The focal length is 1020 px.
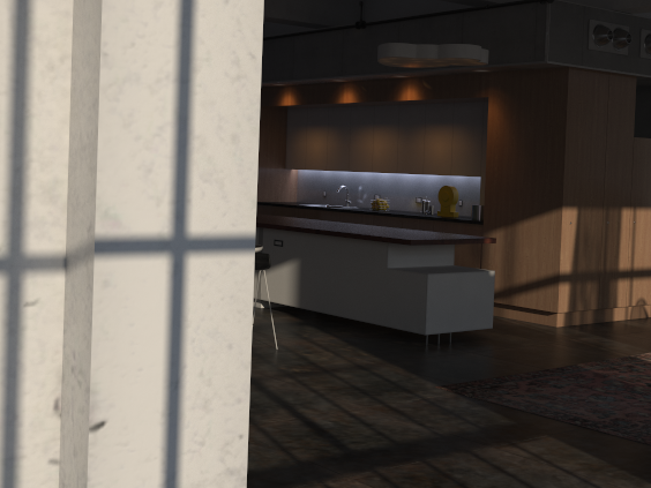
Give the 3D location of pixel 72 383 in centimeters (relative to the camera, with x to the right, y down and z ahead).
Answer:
(-54, 30, 217)

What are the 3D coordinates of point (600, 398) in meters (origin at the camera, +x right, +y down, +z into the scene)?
(1.96, 1.10, 7.41)

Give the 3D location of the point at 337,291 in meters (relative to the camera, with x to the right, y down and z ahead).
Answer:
(0.12, 0.47, 10.23)

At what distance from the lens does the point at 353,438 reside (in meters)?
6.06

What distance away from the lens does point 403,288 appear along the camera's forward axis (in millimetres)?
9495

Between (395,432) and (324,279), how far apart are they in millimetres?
4220

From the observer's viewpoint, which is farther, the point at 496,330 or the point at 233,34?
the point at 496,330

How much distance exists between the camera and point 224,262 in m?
2.29

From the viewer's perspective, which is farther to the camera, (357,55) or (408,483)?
(357,55)

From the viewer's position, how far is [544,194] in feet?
35.6

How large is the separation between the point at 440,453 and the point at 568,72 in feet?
19.3

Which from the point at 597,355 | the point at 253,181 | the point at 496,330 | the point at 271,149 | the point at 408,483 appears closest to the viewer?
the point at 253,181

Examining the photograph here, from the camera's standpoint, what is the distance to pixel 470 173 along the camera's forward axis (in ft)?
40.7

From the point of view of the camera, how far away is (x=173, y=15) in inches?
84.7

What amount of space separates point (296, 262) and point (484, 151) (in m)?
2.95

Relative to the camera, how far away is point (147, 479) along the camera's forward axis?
2.21 metres

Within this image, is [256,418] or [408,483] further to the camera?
[256,418]

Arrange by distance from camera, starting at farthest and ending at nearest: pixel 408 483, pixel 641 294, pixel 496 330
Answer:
pixel 641 294 → pixel 496 330 → pixel 408 483

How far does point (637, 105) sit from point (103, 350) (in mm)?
11401

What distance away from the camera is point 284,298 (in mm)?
10914

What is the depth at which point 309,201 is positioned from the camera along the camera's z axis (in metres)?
15.2

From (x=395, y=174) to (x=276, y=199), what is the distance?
87.6 inches

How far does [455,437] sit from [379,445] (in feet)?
1.74
